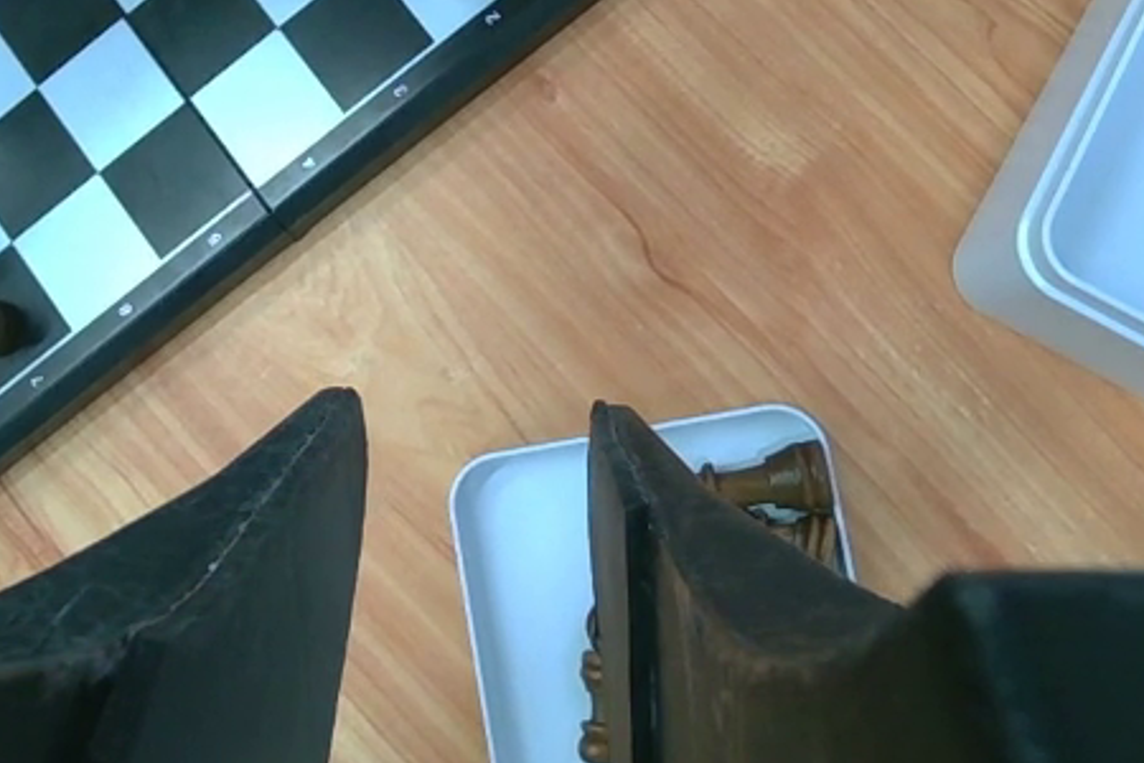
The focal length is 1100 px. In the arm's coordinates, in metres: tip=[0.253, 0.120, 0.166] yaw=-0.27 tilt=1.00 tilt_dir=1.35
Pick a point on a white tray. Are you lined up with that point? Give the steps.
White tray: at (522, 487)
Where the gripper would land, going straight down: (542, 420)
Gap right in the image ≈ -0.005 m
Gap up in the image ≈ -0.018 m
Image right, in the arm's axes = (cos(yaw), sin(yaw)) = (cos(-0.27), sin(-0.27)) = (0.964, -0.267)
Image up, in the arm's axes = (-sin(yaw), cos(yaw)) = (0.267, 0.964)
Move = gap right · image right + gap up · image up = -0.005 · (0.964, -0.267) + (-0.018) · (0.267, 0.964) = (-0.010, -0.016) m
New position = tip + move = (0.253, 0.120) + (-0.010, -0.016) = (0.243, 0.104) m
Distance to move = √((-0.010)² + (-0.016)²) = 0.019 m
Lined up (within 0.02 m)? 0.019 < 0.02, so yes
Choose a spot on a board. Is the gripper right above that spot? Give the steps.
Board: at (64, 29)
Where the gripper would land, going straight down: (542, 420)
Gap right in the image ≈ -0.135 m
Gap up in the image ≈ 0.111 m
Image right, in the arm's axes = (cos(yaw), sin(yaw)) = (cos(-0.27), sin(-0.27)) = (0.964, -0.267)
Image up, in the arm's axes = (-sin(yaw), cos(yaw)) = (0.267, 0.964)
Move = gap right · image right + gap up · image up = -0.135 · (0.964, -0.267) + 0.111 · (0.267, 0.964) = (-0.101, 0.143) m
New position = tip + move = (0.253, 0.120) + (-0.101, 0.143) = (0.152, 0.263) m
Distance to move = √((-0.101)² + 0.143²) = 0.175 m
Lined up (within 0.02 m)? 0.175 ≥ 0.02, so no
